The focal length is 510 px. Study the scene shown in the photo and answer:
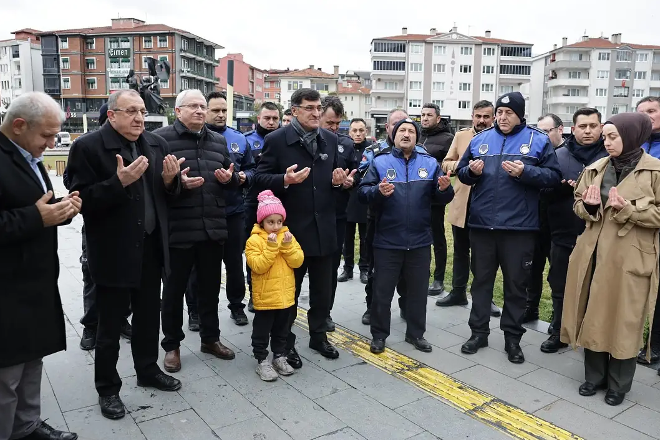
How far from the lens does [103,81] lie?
7223 cm

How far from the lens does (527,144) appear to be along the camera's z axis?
188 inches

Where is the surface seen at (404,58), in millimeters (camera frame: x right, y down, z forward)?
(10637, -23093, 72508)

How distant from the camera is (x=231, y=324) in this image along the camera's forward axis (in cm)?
575

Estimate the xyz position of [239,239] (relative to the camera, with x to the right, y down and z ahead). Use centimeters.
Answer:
(-101, 22, 569)

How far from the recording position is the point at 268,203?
429cm

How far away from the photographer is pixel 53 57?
2915 inches

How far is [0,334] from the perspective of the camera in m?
2.84

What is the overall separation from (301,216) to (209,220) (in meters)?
0.82

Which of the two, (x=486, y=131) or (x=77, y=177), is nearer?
(x=77, y=177)

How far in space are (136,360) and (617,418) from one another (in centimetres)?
370

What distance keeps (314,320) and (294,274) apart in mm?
593

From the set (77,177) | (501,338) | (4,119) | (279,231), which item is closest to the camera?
(4,119)

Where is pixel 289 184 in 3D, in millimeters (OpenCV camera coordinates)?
(-367, -316, 4562)

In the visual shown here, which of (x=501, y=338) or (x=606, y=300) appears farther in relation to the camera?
(x=501, y=338)

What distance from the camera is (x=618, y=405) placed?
12.9 ft

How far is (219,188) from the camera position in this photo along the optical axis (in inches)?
184

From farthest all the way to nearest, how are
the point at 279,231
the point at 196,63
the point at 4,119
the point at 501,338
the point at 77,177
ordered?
the point at 196,63, the point at 501,338, the point at 279,231, the point at 77,177, the point at 4,119

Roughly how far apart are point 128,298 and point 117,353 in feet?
1.34

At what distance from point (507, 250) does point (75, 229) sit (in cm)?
1017

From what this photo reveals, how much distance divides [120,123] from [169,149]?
0.64m

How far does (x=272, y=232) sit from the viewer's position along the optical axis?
14.0 feet

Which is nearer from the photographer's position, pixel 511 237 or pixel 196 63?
pixel 511 237
